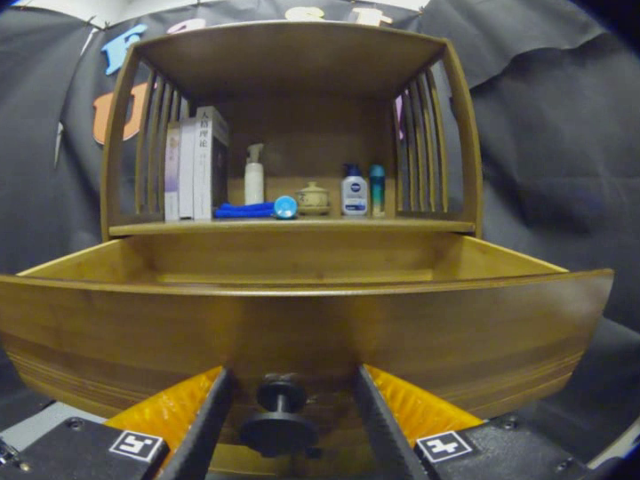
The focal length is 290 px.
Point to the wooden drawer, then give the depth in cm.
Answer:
(291,324), 13.5 cm

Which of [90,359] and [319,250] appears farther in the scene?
[319,250]

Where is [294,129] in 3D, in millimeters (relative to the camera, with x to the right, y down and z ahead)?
(-60, -326, 682)

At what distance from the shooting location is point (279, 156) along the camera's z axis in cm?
68.6

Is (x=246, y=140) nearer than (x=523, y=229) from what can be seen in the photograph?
Yes

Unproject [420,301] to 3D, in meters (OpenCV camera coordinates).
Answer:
(0.053, 0.036, 0.139)

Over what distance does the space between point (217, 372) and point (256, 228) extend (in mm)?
250

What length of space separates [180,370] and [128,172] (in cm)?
102.5

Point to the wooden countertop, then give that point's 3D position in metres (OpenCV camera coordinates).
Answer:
(415, 225), at (0.127, -0.023, 0.365)

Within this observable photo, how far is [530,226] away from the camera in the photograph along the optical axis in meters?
0.795

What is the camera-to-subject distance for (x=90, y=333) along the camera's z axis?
127 millimetres

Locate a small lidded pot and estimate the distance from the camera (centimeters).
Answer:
[314, 197], 62.5 centimeters

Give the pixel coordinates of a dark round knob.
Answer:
(280, 418)

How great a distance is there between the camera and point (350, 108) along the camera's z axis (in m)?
0.687

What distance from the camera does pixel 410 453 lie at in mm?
59

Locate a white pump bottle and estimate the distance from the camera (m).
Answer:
[254,176], 0.641 m

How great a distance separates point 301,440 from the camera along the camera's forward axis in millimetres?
100

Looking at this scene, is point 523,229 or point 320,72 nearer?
point 320,72

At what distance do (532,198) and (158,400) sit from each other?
1.074 metres

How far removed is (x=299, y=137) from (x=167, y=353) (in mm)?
667

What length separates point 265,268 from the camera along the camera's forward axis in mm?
442

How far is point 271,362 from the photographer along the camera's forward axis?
138 millimetres

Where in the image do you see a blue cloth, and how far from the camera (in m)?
(244, 211), 0.551 m
